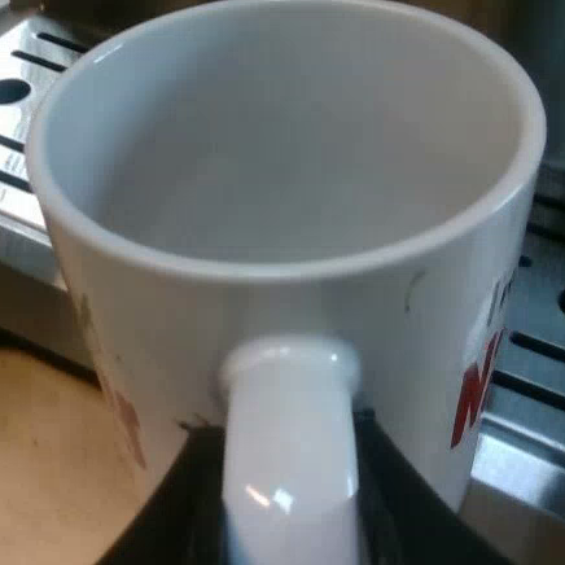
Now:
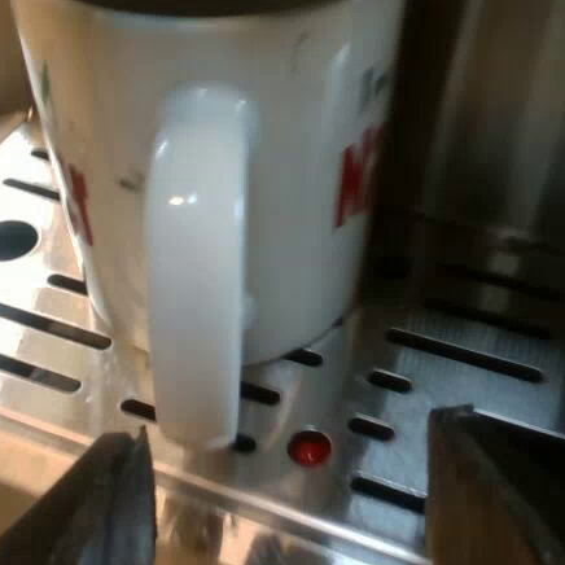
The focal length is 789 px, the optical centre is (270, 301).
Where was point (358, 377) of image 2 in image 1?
hidden
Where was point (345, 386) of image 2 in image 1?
hidden
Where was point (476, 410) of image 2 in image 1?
hidden
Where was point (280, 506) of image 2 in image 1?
hidden
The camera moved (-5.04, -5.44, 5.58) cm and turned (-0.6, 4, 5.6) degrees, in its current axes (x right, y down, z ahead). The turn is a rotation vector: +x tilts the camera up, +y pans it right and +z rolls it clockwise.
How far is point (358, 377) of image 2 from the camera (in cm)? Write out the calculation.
Match in image 1: hidden, so can't triangulate
Depth by eye ≈ 21.6 cm
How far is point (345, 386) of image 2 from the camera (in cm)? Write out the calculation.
Match in image 1: hidden, so can't triangulate
Depth by eye ≈ 21.3 cm
